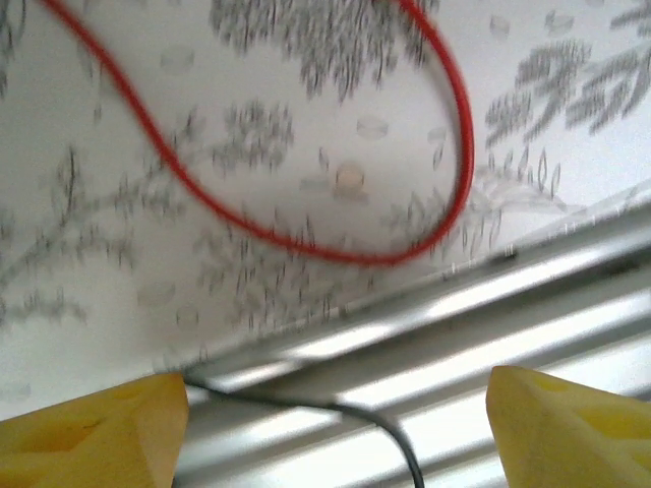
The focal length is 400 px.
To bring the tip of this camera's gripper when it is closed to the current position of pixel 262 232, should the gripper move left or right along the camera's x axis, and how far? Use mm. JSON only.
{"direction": "left", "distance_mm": 20}

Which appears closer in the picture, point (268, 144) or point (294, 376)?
point (268, 144)

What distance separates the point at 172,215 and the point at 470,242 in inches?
3.30

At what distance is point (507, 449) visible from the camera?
0.085m

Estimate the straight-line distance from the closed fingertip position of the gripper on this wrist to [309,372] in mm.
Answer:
31

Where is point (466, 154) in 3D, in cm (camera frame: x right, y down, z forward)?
(3.7, -2.4, 10.6)

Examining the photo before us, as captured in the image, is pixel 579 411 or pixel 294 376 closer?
pixel 579 411

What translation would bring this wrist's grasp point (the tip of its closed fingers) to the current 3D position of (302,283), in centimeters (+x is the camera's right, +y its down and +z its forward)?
(-0.9, -2.3, 2.1)

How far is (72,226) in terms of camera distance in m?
0.105

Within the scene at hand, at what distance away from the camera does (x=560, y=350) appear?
0.416 feet

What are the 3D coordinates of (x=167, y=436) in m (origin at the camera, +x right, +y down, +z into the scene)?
(-0.035, 0.041, 0.085)

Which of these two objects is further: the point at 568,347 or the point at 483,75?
the point at 568,347

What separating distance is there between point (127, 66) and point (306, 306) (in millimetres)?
78

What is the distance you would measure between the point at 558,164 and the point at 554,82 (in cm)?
2.2

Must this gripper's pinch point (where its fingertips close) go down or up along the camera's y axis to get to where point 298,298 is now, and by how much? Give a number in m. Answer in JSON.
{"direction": "up", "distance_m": 0.019}

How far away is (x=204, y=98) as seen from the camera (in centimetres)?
9.8

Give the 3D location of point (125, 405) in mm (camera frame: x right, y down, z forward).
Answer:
(-39, 31, 75)

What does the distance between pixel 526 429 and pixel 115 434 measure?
2.96 inches

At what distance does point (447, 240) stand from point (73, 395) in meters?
0.122

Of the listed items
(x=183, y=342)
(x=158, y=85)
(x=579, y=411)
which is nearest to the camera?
(x=579, y=411)

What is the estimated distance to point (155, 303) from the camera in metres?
0.113

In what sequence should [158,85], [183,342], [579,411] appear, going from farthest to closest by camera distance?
[183,342]
[158,85]
[579,411]

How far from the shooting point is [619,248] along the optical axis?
0.387ft

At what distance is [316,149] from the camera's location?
104 millimetres

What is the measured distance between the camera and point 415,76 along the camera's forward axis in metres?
0.100

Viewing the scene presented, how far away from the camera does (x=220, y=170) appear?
0.104 meters

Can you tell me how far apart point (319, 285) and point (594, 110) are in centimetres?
8.9
